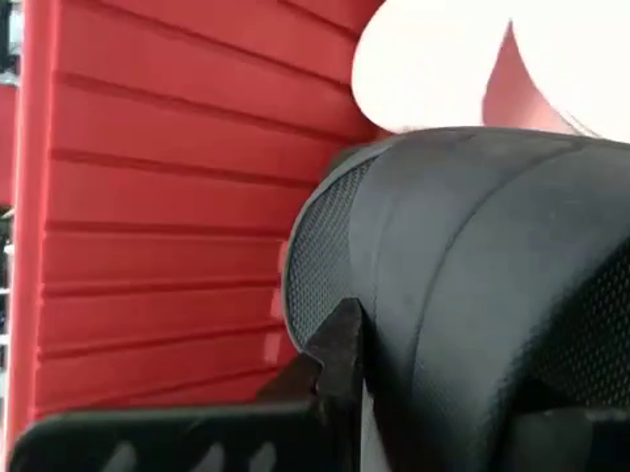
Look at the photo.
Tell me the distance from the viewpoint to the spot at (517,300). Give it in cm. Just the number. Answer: 6.0
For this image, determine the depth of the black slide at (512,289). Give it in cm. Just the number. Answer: 6.2
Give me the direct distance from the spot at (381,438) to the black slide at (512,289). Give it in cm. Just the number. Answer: 4.7
